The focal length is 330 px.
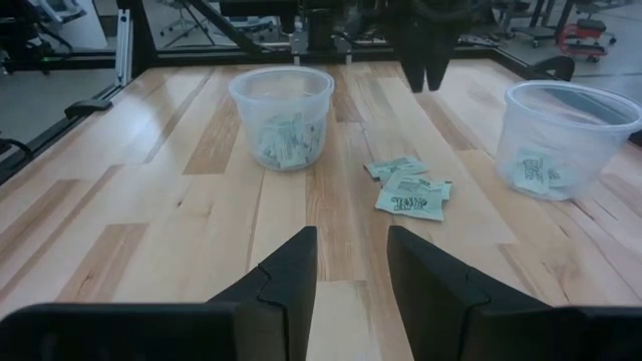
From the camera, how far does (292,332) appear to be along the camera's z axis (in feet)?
0.210

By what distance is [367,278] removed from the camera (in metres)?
0.242

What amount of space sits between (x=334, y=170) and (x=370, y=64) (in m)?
0.399

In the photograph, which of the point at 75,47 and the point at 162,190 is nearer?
the point at 162,190

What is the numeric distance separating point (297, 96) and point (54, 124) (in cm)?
35.9

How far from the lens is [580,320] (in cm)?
3.6

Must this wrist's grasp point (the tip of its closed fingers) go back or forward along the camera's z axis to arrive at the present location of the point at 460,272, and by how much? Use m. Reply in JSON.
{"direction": "back", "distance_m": 0.037}

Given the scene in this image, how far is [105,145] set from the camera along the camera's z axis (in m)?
0.408

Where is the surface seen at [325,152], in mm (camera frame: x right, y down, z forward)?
(3, -34, 386)

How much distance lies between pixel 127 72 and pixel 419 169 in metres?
0.569

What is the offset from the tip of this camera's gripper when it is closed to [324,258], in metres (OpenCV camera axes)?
(-0.009, 0.042, 0.148)

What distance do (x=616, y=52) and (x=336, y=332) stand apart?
4848 mm

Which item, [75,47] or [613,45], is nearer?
[75,47]

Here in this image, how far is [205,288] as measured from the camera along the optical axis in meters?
0.235

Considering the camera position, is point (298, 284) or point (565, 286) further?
point (565, 286)

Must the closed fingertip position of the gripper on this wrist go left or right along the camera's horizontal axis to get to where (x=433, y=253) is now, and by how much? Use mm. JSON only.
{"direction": "right", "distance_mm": 18}

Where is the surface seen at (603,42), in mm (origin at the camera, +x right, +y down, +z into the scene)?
(3159, -1564, 3621)

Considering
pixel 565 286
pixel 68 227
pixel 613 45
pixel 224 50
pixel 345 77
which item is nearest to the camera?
pixel 565 286

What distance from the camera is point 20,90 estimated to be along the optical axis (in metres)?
0.578

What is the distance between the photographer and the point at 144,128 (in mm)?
444

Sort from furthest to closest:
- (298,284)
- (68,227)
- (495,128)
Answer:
(495,128), (68,227), (298,284)

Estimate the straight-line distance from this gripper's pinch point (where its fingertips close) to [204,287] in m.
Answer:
0.170

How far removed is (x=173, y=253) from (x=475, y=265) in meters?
0.240

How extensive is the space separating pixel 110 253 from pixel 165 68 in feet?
1.733

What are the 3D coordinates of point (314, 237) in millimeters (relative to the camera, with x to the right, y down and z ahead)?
(-2, 16, 94)

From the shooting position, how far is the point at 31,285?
0.237 meters

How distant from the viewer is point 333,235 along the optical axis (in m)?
0.277
